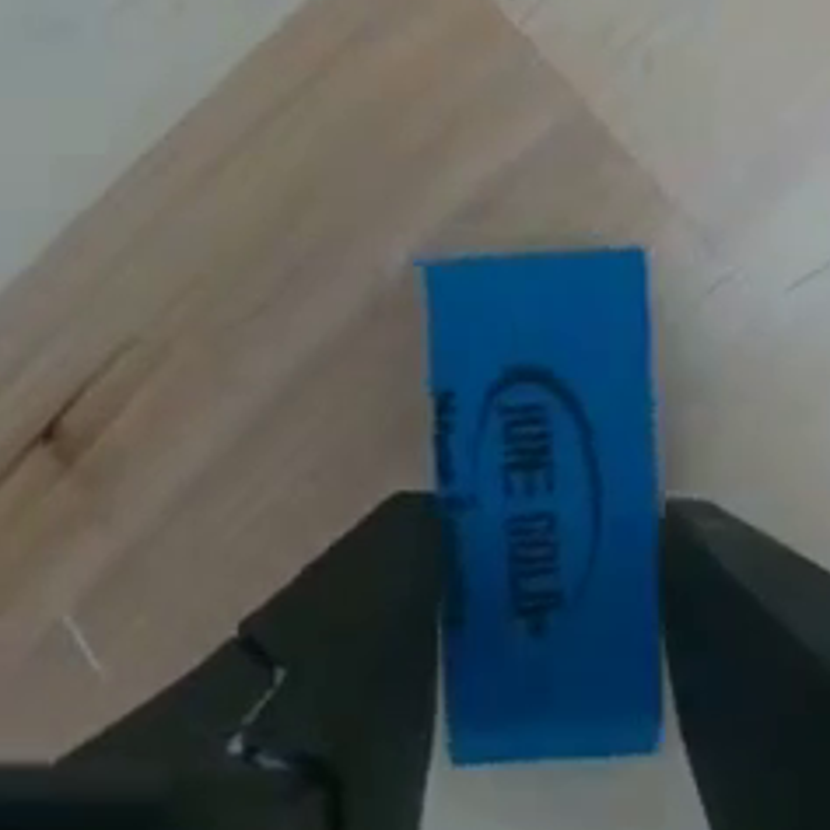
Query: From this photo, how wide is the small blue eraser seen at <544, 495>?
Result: 1.7cm
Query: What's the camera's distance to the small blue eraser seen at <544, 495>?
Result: 8.9cm
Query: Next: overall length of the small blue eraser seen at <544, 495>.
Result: 4.1cm
